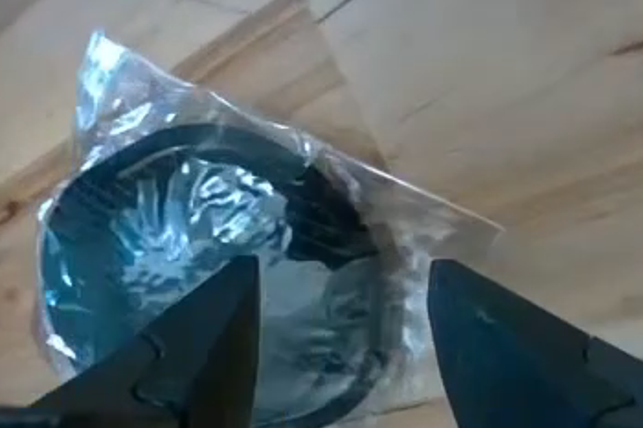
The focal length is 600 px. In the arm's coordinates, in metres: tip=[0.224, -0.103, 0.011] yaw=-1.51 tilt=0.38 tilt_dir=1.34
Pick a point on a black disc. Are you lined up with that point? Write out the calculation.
Black disc: at (309, 316)
Spot straight below the gripper: (356, 265)
Offset right in the picture ≈ -0.009 m
Offset up in the picture ≈ -0.011 m
Picture right, in the arm's axes = (cos(yaw), sin(yaw)) = (cos(-1.51), sin(-1.51)) = (0.061, -0.998)
Picture up, in the arm's axes = (-sin(yaw), cos(yaw)) = (0.998, 0.061)
Move = offset right × picture right + offset up × picture up = -0.009 × (0.061, -0.998) + (-0.011) × (0.998, 0.061) = (-0.012, 0.008) m
Target = tip + move = (0.224, -0.103) + (-0.012, 0.008) = (0.212, -0.095) m
Length of the move = √((-0.012)² + 0.008²) = 0.014 m
Lined up (within 0.02 m)? 0.014 < 0.02, so yes
